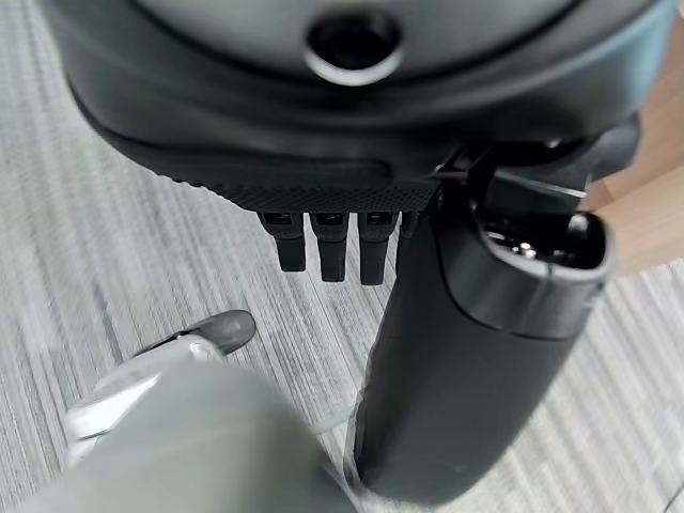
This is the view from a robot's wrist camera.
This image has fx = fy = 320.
### distance camera the surface at (4, 366)
~46.2 cm

### distance camera the surface at (481, 343)
~5.5 cm

### distance camera the surface at (387, 371)
~7.6 cm

### distance camera the surface at (413, 189)
~7.7 cm

